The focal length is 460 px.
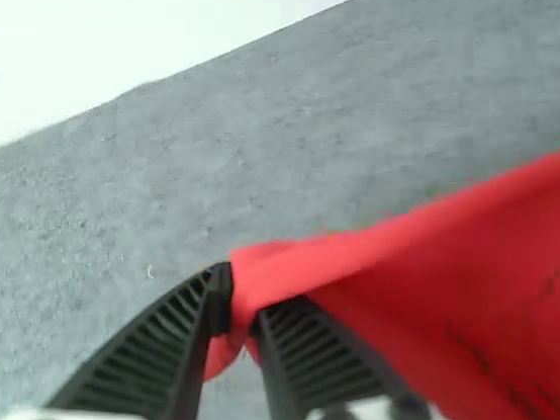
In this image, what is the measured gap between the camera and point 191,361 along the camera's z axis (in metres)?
0.10

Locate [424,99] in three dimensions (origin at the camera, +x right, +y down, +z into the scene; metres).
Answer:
(0.099, -0.076, 0.317)

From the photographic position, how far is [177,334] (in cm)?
10.0

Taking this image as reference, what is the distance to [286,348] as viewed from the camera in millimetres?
99

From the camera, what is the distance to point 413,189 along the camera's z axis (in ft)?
0.95

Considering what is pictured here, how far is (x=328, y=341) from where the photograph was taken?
0.326 feet

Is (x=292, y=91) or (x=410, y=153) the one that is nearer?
(x=410, y=153)

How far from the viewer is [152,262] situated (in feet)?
1.05

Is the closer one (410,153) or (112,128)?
(410,153)

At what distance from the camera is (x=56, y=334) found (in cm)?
31.6

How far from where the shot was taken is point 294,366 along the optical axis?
0.09 meters

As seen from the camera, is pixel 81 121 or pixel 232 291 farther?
pixel 81 121

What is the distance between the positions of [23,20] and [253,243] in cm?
24.8

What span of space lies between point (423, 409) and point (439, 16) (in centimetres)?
33.6

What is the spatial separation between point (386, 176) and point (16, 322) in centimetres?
28.4

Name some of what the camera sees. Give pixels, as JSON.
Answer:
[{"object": "red shirt", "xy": [425, 269]}]

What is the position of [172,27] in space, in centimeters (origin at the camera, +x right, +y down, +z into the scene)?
(-8.9, -15.1, 37.2)

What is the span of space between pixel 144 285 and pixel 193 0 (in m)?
0.22
